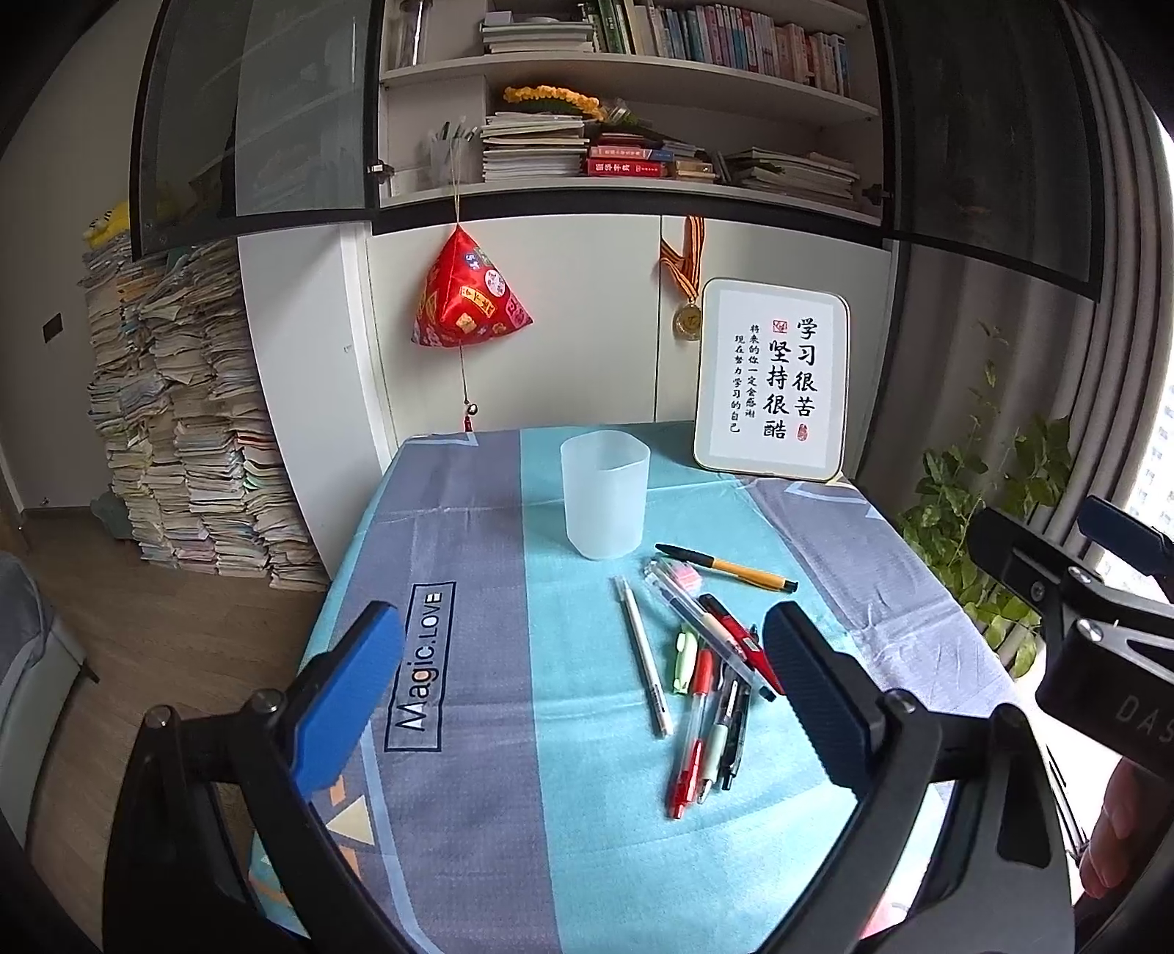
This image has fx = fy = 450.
Distance from the white pen at (658, 704) to the red pen at (682, 789)? [centimetres] Answer in a sentence.
=> That's roughly 6.6 cm.
Would the frosted translucent cup make it through a 12 cm-wide passage? Reply YES or NO.
=> YES
If you stretched a string from the frosted translucent cup at (593, 511) straight to the red ornament at (467, 303), how long would it be? [centimetres] Answer in a sentence.
=> The distance is about 40.3 cm.
When you look at this picture and think about how far things are from the camera, which would you say is nearer, the white pen at (658, 704) or the frosted translucent cup? Answer in a sentence.
=> It's the white pen.
